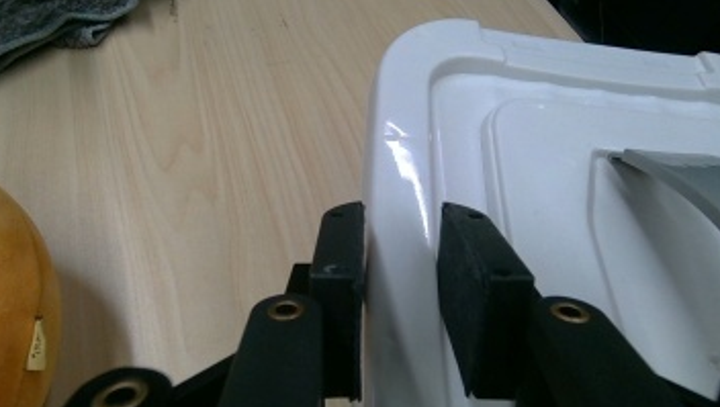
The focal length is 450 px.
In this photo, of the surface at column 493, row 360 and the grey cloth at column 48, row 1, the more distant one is the grey cloth at column 48, row 1.
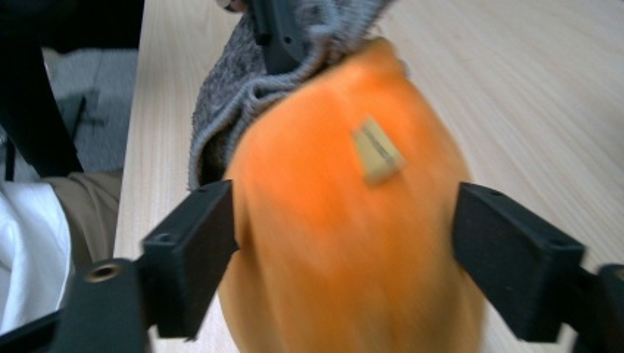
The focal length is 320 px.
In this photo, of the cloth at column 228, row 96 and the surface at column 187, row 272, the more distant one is the cloth at column 228, row 96.
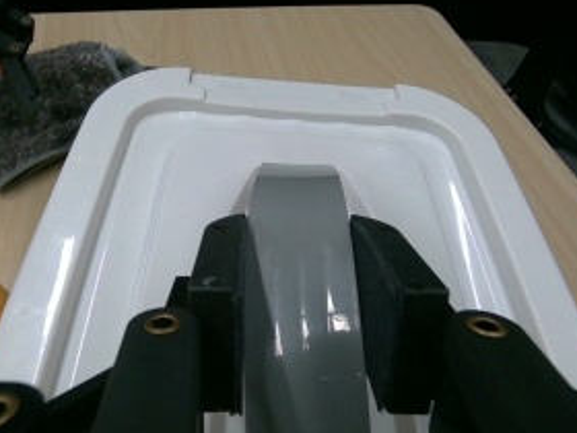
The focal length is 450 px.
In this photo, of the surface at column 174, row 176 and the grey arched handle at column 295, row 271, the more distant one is the surface at column 174, row 176.
